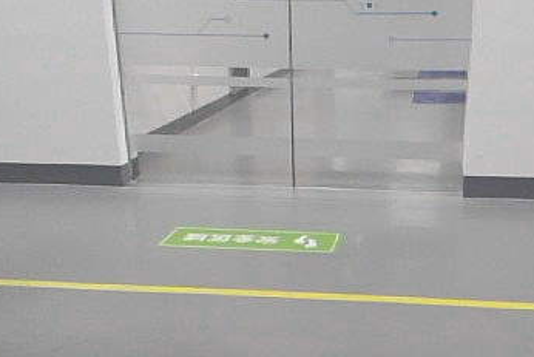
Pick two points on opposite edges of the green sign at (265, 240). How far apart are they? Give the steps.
Real size: about 77.0 cm
Edge pixels: (164, 237), (340, 243)
Size in the image = sqrt((340 - 164)^2 + (243 - 237)^2) = 176 px
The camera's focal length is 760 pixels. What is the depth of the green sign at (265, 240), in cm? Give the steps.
Depth = focal length * real size / size in the image = 760 * 77.0 / 176 = 332.5 cm
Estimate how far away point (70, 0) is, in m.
3.87
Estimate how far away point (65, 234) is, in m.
3.36
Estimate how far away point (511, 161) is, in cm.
387.4
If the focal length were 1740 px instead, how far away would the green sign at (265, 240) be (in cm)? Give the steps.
Depth = focal length * real size / size in the image = 1740 * 77.0 / 176 = 761.2 cm
